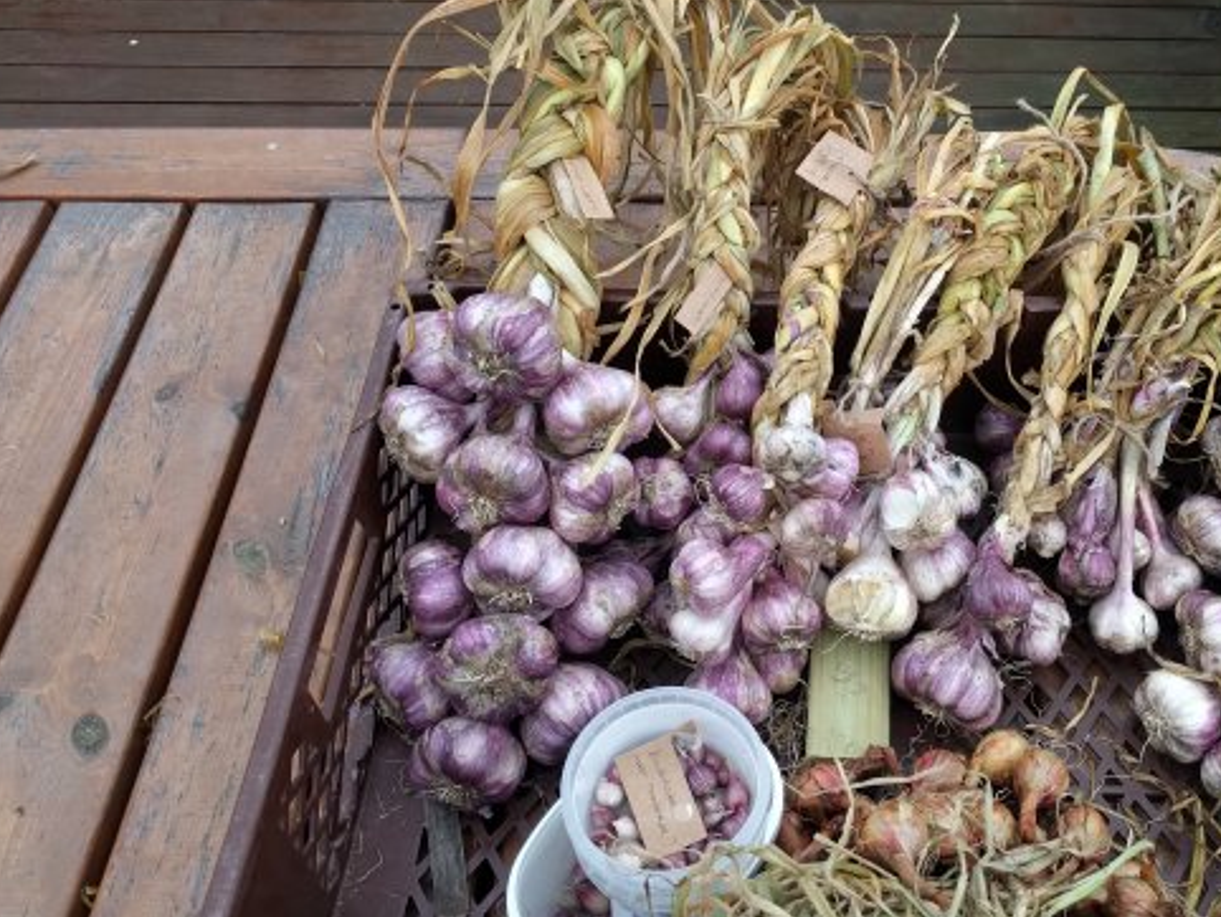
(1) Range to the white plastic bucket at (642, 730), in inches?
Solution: 34.4 in
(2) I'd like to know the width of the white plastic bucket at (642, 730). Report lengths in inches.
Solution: 4.4 in
